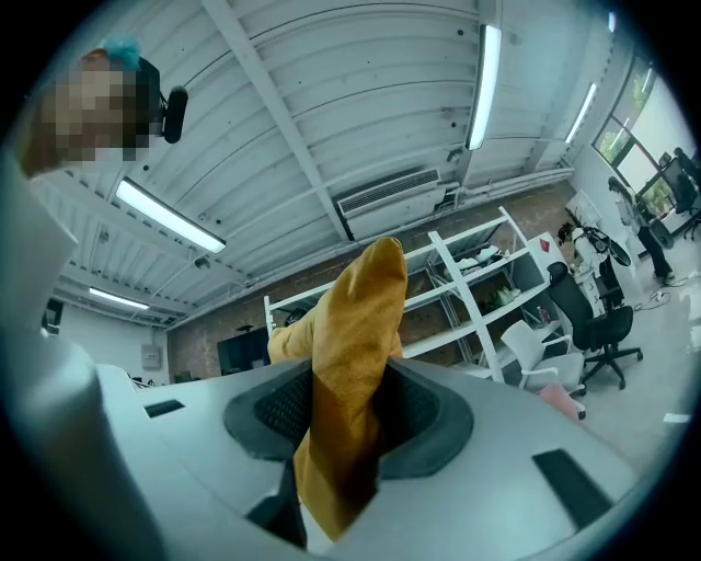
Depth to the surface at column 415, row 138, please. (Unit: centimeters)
roughly 141.6 cm
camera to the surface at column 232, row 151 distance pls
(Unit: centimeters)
roughly 105.2 cm
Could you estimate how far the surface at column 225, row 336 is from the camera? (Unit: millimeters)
roughly 2572 mm
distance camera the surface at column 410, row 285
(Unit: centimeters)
roughly 208.9 cm
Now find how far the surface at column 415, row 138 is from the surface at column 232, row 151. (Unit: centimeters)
roughly 181.5 cm
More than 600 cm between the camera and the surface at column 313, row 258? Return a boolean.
false
